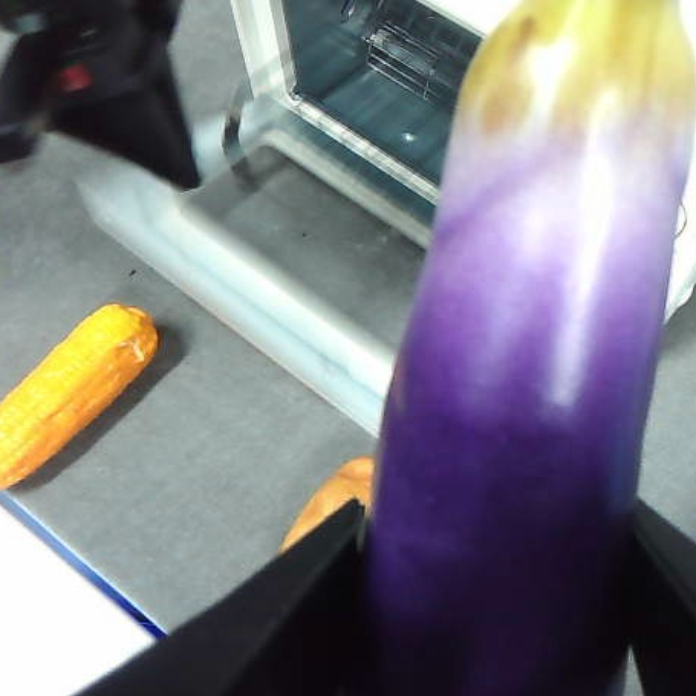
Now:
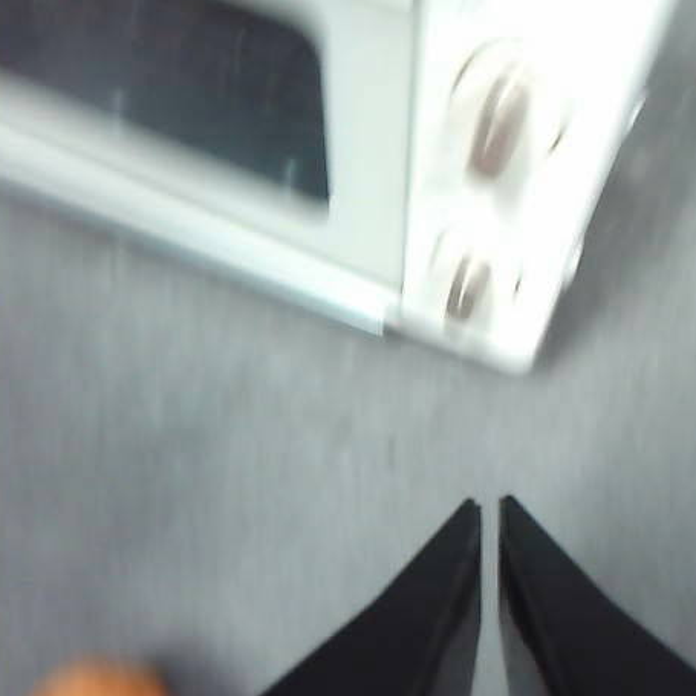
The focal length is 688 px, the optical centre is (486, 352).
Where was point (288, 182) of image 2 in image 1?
hidden
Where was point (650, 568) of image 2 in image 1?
[691, 504]
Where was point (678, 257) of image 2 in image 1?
out of view
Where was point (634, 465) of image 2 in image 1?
out of view
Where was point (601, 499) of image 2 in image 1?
[669, 454]
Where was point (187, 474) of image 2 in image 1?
hidden
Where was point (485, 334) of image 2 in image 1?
hidden
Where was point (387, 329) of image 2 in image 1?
hidden
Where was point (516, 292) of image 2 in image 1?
hidden
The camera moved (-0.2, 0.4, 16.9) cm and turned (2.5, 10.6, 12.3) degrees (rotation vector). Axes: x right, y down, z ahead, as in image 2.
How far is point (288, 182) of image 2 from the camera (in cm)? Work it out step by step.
Match in image 1: hidden, so can't triangulate
Depth ≈ 28.2 cm
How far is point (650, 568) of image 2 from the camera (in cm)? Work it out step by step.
Match in image 1: (691, 504)
Lens distortion: small
Without the rotation = (691, 504) rotated by (-2.5, -10.6, -12.3) degrees = (590, 496)
Parallax in y = 496 − 568 = -72 px
Pixels from centre = 496 − 352 = 144 px
Depth = (focal length × move down − pixels from centre × move ahead) / parallax = (688 × 0.4 − 144 × 16.9) / (-72) = (275.2 − 2433.6) / (-72) = -2158.4 / (-72) = 30.0 cm
